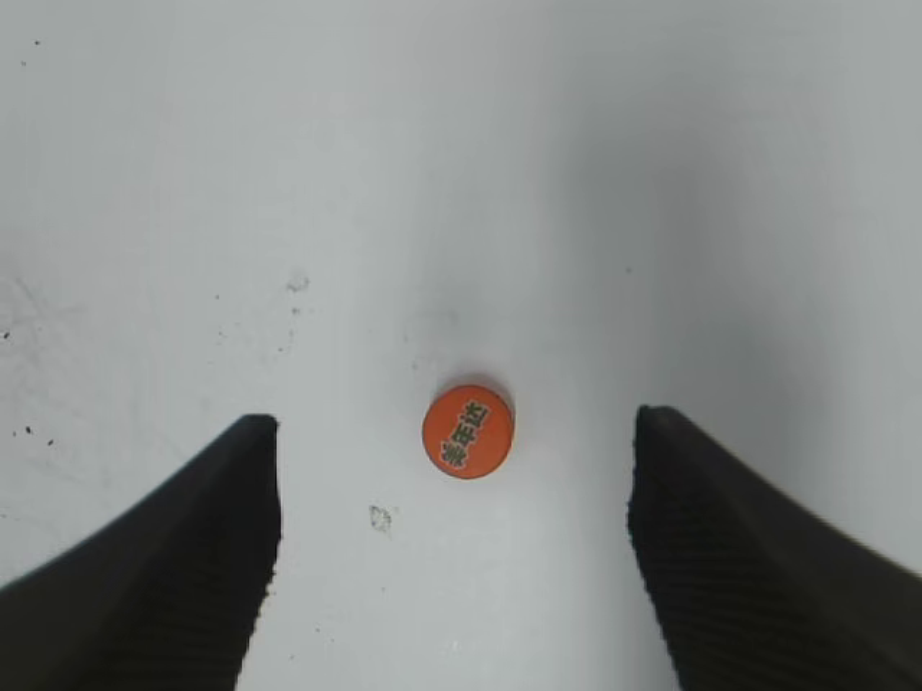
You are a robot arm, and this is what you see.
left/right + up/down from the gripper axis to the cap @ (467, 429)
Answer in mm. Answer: right by 4; down by 49
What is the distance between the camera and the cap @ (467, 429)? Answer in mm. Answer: 220
